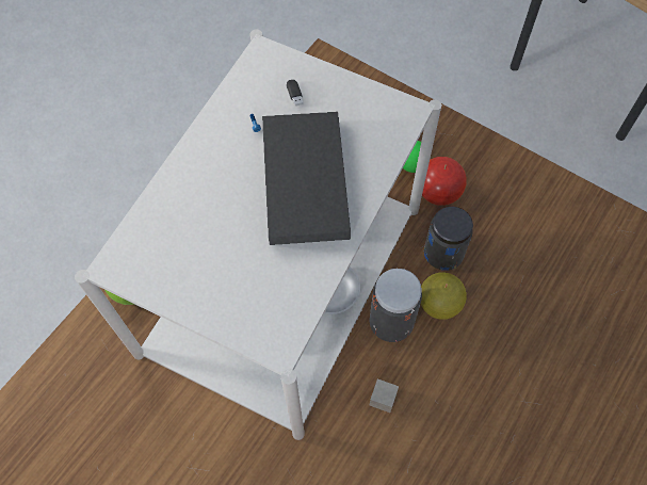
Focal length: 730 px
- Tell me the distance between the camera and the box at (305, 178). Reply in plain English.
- Maybe 92.6 cm.
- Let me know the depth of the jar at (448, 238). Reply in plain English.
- 112.2 cm or so.
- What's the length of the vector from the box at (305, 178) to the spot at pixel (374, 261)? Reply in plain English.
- It's about 32.7 cm.
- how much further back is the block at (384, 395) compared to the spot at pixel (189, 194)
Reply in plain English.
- The gap is 14.2 cm.
